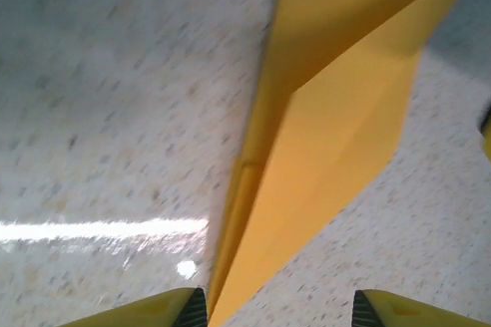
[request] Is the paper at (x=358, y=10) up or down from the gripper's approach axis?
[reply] up
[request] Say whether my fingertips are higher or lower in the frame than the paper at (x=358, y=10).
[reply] lower
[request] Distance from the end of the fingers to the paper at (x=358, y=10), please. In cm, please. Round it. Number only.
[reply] 14
